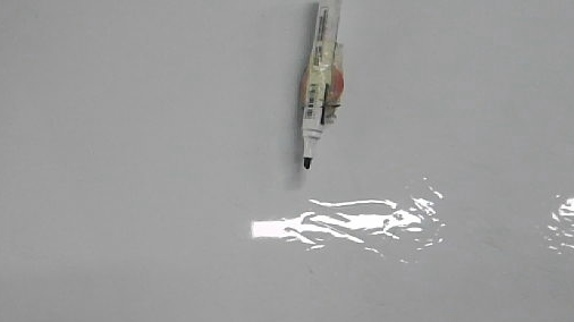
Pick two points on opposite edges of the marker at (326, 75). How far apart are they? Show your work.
Physical size ≈ 2.7 cm
Endpoints: (303, 75), (343, 76)
Apparent size = √((343 − 303)² + (76 − 75)²) = 40 px
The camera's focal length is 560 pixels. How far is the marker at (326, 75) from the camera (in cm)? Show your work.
Depth = focal length × physical size ÷ apparent size = 560 × 2.7 ÷ 40 = 37.8 cm
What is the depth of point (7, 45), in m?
0.393
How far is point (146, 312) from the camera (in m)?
0.390
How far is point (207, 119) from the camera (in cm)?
39.6
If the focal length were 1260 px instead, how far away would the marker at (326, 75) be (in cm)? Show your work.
Depth = focal length × physical size ÷ apparent size = 1260 × 2.7 ÷ 40 = 85.0 cm
